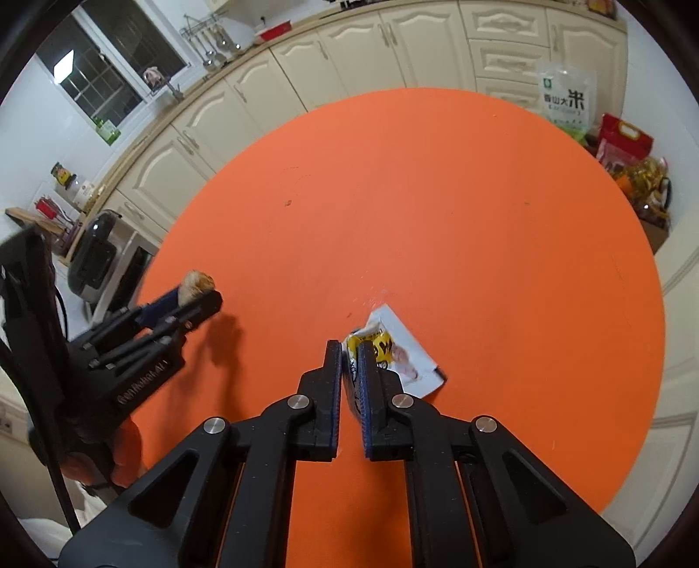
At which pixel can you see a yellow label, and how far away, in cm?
(382, 348), 13.5 cm

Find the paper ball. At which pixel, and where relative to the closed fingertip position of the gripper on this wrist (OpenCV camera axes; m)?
(197, 282), offset (-0.128, -0.040, 0.077)

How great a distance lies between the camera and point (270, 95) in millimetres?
1516

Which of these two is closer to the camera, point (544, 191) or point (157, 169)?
point (544, 191)

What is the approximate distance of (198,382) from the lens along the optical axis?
0.653 ft

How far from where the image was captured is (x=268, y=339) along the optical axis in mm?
191

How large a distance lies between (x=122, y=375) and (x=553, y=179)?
340 mm

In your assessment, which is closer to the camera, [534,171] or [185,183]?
[534,171]

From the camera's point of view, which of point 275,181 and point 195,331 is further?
point 275,181

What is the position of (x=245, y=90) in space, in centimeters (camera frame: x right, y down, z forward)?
(-66.2, -129.7, 135.3)

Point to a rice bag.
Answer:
[564, 103]

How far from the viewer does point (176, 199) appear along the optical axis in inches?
50.02

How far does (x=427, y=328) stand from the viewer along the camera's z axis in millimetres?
150

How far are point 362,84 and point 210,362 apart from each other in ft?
6.025

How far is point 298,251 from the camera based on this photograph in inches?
8.67

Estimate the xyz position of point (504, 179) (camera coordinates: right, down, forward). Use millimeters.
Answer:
(125, -84, 175)

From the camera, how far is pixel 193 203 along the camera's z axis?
1.246ft

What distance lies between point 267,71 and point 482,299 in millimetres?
2079

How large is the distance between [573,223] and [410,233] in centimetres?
12.4

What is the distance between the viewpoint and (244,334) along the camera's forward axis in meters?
0.202
